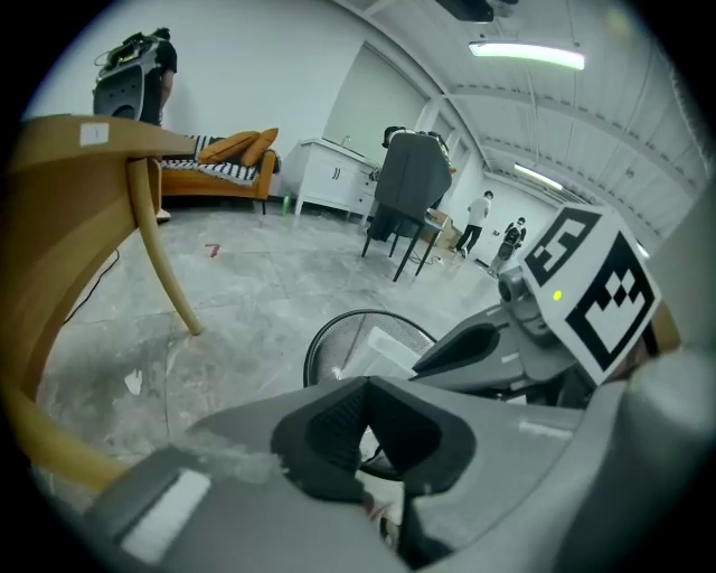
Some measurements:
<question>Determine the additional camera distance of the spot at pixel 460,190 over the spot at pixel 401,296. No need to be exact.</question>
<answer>~257 cm</answer>
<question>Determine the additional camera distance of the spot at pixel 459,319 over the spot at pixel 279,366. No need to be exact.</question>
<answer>~57 cm</answer>
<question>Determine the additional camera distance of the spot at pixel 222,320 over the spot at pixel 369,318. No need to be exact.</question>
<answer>~15 cm</answer>
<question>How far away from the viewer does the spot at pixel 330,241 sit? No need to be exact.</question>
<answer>~126 cm</answer>
